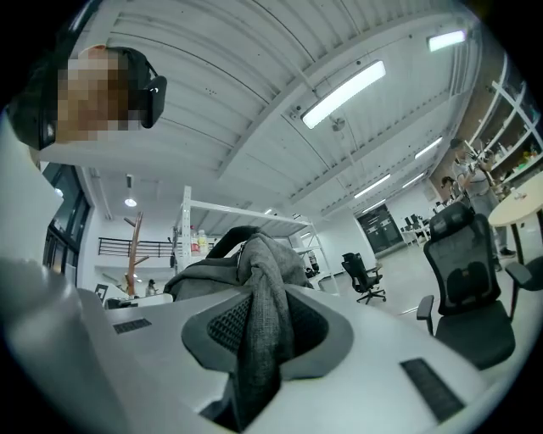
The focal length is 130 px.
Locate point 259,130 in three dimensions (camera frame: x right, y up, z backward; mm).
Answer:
(-137, 1084, -1379)

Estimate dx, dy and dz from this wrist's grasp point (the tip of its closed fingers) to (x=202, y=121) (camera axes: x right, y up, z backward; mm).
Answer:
(-809, 1218, -1102)

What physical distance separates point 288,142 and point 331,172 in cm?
150.4

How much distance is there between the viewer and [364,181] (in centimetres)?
372.1

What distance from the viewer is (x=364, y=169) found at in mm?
3031

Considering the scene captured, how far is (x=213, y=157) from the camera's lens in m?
1.714

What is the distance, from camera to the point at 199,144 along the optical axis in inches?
57.47

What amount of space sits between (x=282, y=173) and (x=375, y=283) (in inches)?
114.29

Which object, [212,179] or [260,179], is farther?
[260,179]

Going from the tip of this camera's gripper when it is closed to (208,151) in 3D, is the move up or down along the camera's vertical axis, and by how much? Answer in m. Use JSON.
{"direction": "up", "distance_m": 1.016}

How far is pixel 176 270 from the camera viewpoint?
102.5cm

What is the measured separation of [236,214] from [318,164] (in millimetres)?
2192

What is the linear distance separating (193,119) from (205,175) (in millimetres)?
915

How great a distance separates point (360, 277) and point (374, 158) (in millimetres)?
3023

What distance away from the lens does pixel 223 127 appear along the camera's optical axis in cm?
137.8

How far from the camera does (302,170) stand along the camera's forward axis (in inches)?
102.68

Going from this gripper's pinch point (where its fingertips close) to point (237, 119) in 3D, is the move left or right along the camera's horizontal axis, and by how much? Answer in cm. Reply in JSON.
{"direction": "left", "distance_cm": 41.1}

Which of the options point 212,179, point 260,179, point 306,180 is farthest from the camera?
point 306,180

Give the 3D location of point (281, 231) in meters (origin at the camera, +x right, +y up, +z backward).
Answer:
(0.180, -0.222, -2.115)

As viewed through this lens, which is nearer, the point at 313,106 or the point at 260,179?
the point at 313,106

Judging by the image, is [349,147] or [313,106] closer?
[313,106]

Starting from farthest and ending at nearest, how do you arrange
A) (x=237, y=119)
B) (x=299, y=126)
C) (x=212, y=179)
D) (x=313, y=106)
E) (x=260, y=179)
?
(x=260, y=179) > (x=212, y=179) > (x=299, y=126) > (x=237, y=119) > (x=313, y=106)

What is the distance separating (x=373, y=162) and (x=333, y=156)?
1.604m

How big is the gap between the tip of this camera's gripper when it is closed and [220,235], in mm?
1603

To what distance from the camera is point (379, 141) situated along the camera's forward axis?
82.17 inches

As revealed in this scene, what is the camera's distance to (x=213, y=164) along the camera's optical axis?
1.822 m

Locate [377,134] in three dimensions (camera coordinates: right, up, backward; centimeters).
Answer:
(235.2, 186.2, -202.1)
